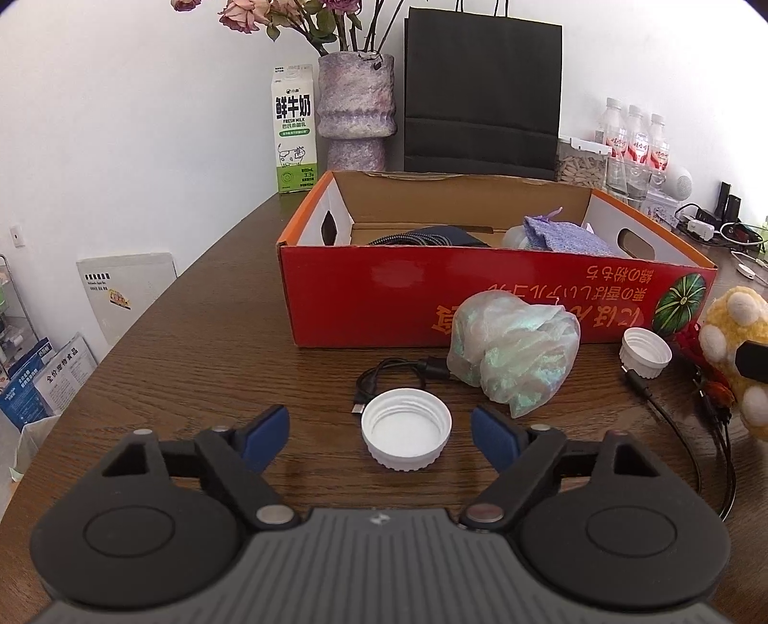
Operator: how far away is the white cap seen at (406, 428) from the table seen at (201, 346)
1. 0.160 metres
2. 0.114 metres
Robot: 1. 0.160 metres
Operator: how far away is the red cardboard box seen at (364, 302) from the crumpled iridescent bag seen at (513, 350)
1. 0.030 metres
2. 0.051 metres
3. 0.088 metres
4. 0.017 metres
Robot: 3. 0.088 metres
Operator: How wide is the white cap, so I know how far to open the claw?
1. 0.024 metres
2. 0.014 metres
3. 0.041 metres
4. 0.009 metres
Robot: 3. 0.041 metres
